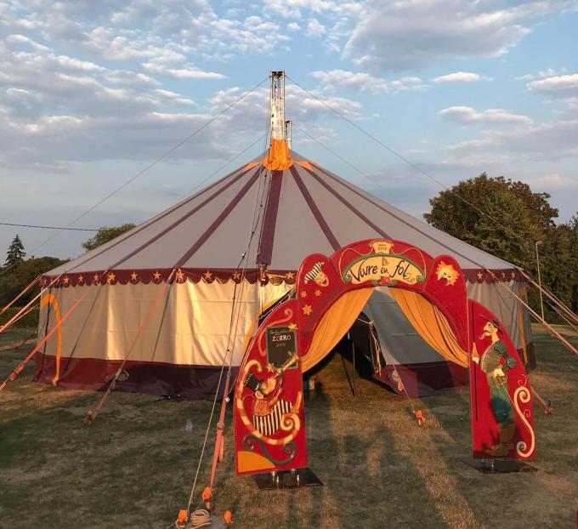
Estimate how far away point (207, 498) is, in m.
4.656
